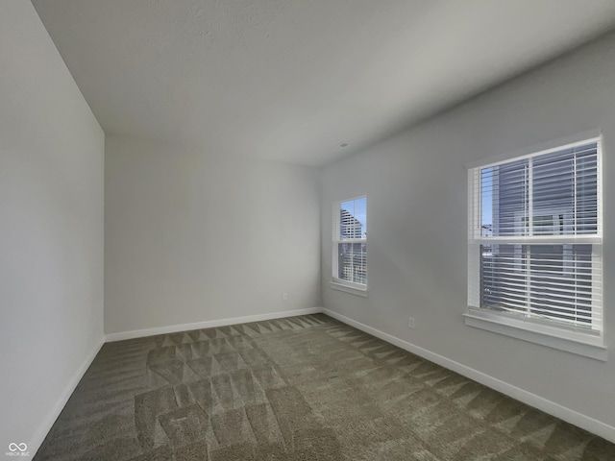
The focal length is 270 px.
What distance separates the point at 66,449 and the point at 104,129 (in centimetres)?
327

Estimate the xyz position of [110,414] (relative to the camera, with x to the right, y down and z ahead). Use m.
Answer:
(-1.45, 1.36, 2.02)

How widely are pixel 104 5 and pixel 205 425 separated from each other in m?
2.71

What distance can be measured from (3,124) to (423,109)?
3.15 metres

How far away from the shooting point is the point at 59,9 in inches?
63.0

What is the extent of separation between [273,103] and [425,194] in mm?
1889

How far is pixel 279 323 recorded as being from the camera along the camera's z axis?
14.0 feet

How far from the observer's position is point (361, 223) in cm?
411

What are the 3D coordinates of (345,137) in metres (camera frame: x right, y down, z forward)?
(0.50, -1.22, 3.59)

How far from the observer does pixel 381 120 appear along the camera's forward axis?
3080 millimetres

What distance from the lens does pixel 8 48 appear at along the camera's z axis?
1.41 m

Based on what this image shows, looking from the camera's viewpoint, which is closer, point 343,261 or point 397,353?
point 397,353

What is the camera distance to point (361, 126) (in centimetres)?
323

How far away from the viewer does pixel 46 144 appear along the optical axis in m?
1.81

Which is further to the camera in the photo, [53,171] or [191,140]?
[191,140]

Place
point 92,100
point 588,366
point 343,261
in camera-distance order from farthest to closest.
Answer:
1. point 343,261
2. point 92,100
3. point 588,366

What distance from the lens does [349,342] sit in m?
3.45

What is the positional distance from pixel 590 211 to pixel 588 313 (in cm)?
71

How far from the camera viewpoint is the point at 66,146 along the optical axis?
86.0 inches

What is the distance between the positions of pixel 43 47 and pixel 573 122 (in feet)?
11.9

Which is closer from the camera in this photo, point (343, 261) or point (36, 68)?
point (36, 68)

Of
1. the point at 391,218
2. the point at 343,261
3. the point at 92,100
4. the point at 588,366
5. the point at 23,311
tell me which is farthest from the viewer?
the point at 343,261

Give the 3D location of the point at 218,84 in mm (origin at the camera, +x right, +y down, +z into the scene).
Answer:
(-773, -1275, 2377)
